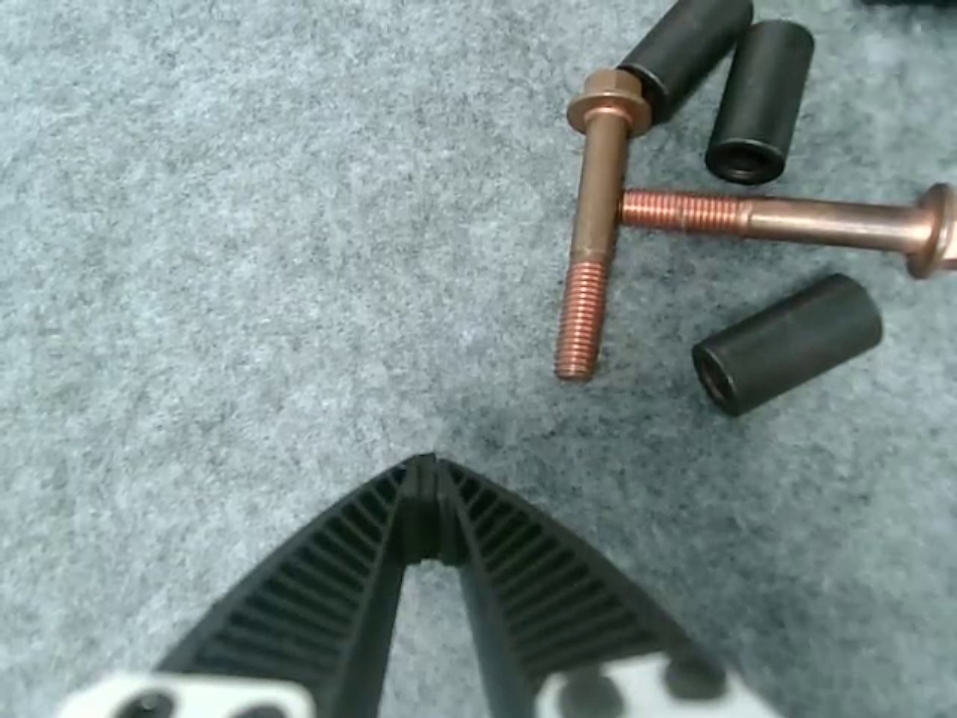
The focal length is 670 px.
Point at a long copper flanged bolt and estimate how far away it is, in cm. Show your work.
Pixel: (609, 111)
Edges: (557, 341), (619, 71)
Size in pixels = √((619 - 557)² + (341 - 71)²) = 277 px
Physical size ≈ 6.6 cm
Depth = focal length × physical size / size in pixels = 670 × 6.6 / 277 = 16.0 cm
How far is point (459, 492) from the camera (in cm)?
11.7
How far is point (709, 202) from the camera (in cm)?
15.7
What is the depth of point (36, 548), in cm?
17.1
